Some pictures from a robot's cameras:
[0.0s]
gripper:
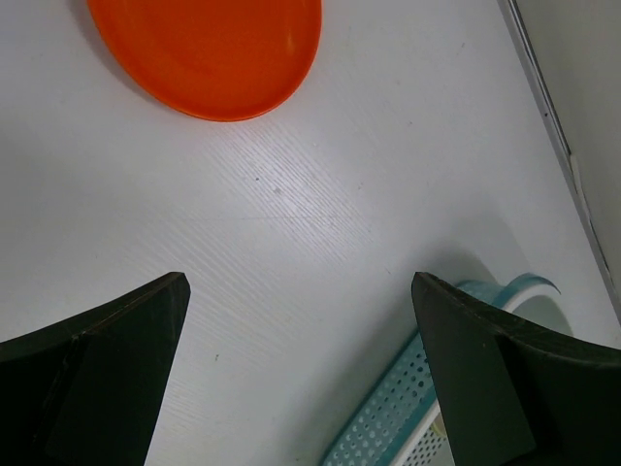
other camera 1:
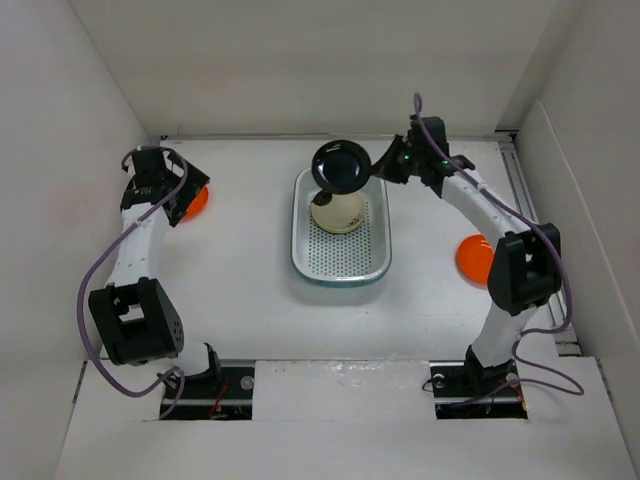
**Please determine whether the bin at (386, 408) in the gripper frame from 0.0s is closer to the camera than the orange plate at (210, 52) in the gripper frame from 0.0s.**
No.

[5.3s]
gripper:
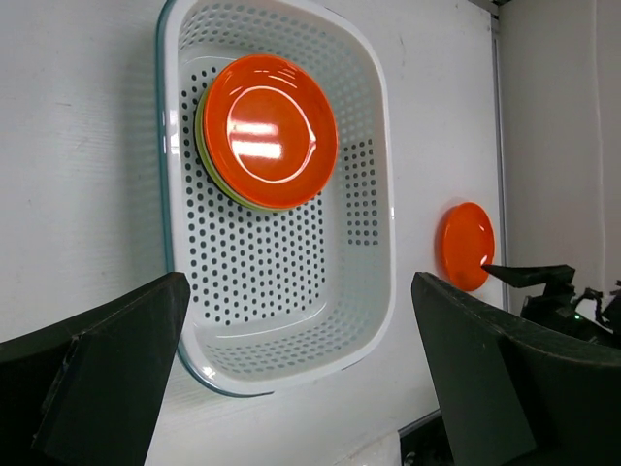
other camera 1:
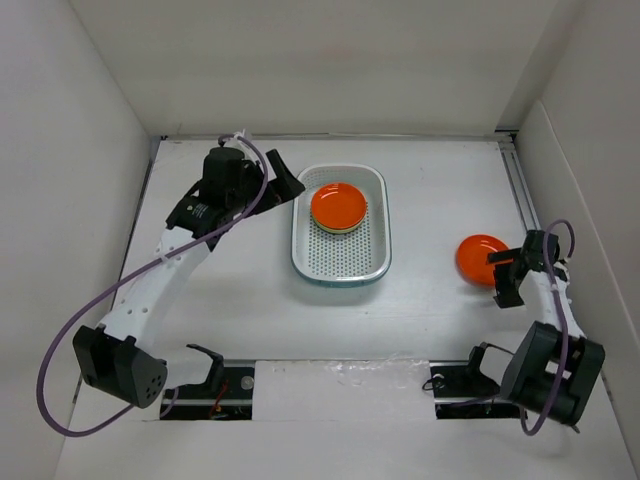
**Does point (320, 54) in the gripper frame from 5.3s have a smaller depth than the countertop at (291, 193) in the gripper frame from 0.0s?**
No.

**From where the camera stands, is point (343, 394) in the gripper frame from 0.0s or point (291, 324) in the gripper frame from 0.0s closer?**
Point (291, 324) in the gripper frame from 0.0s.

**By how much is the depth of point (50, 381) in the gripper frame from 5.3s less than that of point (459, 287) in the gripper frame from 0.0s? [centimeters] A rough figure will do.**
36 centimeters.

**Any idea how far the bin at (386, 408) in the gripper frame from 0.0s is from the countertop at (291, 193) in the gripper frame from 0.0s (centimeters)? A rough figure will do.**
23 centimeters.

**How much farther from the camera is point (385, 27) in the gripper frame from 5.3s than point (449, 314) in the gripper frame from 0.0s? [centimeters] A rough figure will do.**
43 centimeters.

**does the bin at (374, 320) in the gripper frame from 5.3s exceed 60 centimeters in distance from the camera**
No.

